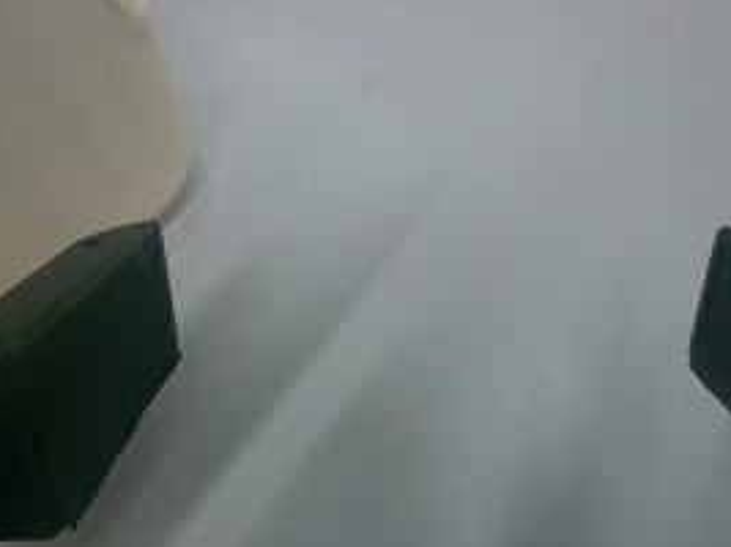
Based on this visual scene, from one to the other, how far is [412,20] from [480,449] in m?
0.147

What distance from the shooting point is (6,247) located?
0.123m

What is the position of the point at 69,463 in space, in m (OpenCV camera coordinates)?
(-0.035, 0.022, 0.071)

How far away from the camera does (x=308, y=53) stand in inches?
7.79

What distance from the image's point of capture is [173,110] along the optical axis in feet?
0.479

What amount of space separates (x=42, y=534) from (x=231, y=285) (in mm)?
86

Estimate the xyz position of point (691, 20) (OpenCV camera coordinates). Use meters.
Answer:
(0.108, -0.084, 0.192)

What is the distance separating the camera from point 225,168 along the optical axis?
17.2cm

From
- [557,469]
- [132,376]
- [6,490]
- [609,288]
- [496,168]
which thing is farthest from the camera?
[496,168]

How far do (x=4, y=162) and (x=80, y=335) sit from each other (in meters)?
0.057

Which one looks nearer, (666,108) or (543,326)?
(543,326)

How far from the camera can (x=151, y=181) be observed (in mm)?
148

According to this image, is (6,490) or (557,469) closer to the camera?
(6,490)

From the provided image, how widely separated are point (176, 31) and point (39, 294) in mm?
162

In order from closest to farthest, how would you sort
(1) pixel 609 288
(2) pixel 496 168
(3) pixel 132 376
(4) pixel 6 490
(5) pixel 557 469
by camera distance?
(4) pixel 6 490 < (3) pixel 132 376 < (5) pixel 557 469 < (1) pixel 609 288 < (2) pixel 496 168

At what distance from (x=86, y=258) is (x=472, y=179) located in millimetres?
106

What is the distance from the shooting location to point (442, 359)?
0.441 feet

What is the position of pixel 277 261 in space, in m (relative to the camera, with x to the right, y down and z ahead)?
(-0.022, -0.003, 0.153)

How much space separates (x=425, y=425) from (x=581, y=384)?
0.117 ft

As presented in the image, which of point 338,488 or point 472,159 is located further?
point 472,159

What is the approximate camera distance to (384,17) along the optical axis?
0.205 meters

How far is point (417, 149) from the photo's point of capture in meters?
0.170

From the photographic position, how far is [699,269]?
14.1 cm
